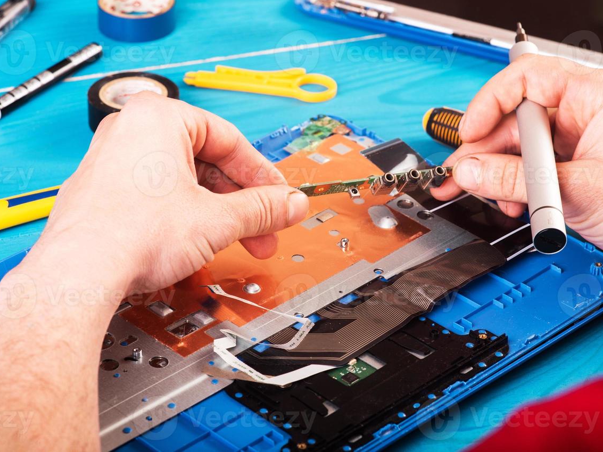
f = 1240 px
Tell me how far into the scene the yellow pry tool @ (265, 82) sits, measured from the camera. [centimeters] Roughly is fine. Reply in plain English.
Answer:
The z-distance from the camera to the yellow pry tool @ (265, 82) is 82 cm.
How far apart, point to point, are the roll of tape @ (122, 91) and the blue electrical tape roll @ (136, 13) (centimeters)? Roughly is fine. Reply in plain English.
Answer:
The segment joining the roll of tape @ (122, 91) and the blue electrical tape roll @ (136, 13) has a length of 11 cm.
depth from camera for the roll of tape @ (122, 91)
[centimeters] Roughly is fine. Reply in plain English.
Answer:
In camera coordinates, the roll of tape @ (122, 91) has a depth of 77 cm.
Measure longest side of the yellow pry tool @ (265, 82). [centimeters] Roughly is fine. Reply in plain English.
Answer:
The overall length of the yellow pry tool @ (265, 82) works out to 10 cm.
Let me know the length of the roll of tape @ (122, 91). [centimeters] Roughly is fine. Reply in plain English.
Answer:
End to end, the roll of tape @ (122, 91) spans about 5 cm.
